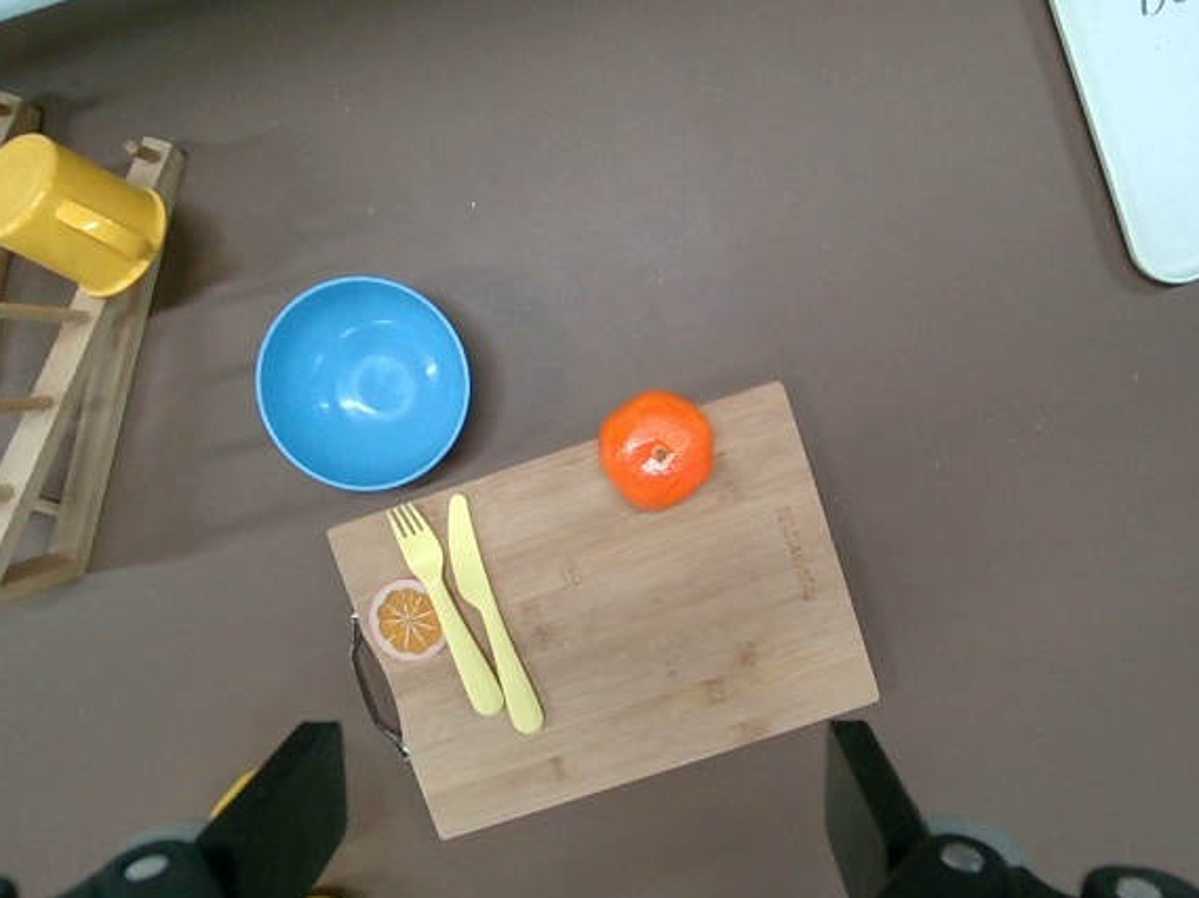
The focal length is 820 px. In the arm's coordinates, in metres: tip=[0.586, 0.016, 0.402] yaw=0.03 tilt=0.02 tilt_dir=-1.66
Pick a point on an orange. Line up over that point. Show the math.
Orange: pixel (658, 443)
Spot straight below the gripper: (624, 473)
Offset right in the picture ≈ 0.021 m
Offset up in the picture ≈ 0.018 m
Picture right, in the arm's axes = (cos(yaw), sin(yaw)) = (cos(0.03), sin(0.03)) = (1.000, 0.030)
Picture up, in the arm's axes = (-sin(yaw), cos(yaw)) = (-0.030, 1.000)
Move = offset right × picture right + offset up × picture up = 0.021 × (1.000, 0.030) + 0.018 × (-0.030, 1.000) = (0.020, 0.019) m
Goal = tip + move = (0.586, 0.016) + (0.020, 0.019) = (0.606, 0.035) m
Length of the move = √(0.020² + 0.019²) = 0.028 m
Lined up before the move (within 0.02 m)? 0.028 ≥ 0.02, so no
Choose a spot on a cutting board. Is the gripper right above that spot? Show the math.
Cutting board: pixel (685, 633)
Spot straight below the gripper: (624, 473)
Offset right in the picture ≈ 0.038 m
Offset up in the picture ≈ -0.121 m
Picture right, in the arm's axes = (cos(yaw), sin(yaw)) = (cos(0.03), sin(0.03)) = (1.000, 0.030)
Picture up, in the arm's axes = (-sin(yaw), cos(yaw)) = (-0.030, 1.000)
Move = offset right × picture right + offset up × picture up = 0.038 × (1.000, 0.030) + (-0.121) × (-0.030, 1.000) = (0.042, -0.120) m
Goal = tip + move = (0.586, 0.016) + (0.042, -0.120) = (0.628, -0.104) m
Length of the move = √(0.042² + (-0.120)²) = 0.127 m
Lined up (within 0.02 m)? 0.127 ≥ 0.02, so no
